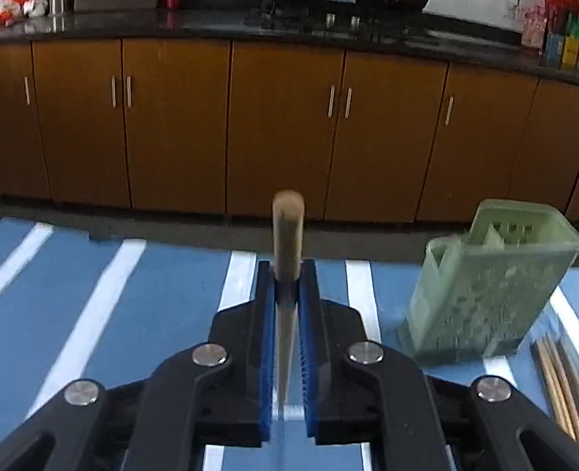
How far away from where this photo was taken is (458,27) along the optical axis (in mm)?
1714

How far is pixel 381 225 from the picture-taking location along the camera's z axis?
172.8cm

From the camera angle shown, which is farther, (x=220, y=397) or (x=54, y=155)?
(x=54, y=155)

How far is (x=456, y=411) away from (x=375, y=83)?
55.23 inches

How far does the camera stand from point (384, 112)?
1396 millimetres

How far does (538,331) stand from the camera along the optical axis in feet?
1.326

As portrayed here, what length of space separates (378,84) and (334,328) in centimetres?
138.7

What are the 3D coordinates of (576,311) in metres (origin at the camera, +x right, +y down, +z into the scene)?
(0.363, 0.112, 0.430)

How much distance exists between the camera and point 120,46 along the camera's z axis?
121.8cm

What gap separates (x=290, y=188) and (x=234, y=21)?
25.98 inches

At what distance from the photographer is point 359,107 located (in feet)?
4.542

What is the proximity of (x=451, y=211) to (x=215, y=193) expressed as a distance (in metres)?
0.974

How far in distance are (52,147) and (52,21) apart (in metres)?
0.549

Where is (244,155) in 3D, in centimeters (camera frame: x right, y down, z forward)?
(-16.3, -28.7, 147.6)

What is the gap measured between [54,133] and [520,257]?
1.595m

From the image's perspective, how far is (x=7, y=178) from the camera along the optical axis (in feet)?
4.910

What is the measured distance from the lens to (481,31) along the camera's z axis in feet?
5.646

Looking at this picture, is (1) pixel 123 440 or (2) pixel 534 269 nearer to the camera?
(1) pixel 123 440

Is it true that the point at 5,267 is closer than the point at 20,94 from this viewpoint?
Yes

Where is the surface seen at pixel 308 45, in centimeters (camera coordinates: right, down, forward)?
(6.5, -61.9, 125.5)

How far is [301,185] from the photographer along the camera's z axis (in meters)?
1.556

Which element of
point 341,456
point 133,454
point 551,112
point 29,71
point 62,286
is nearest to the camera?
point 133,454

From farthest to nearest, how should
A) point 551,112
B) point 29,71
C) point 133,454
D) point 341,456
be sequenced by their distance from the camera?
point 551,112
point 29,71
point 341,456
point 133,454
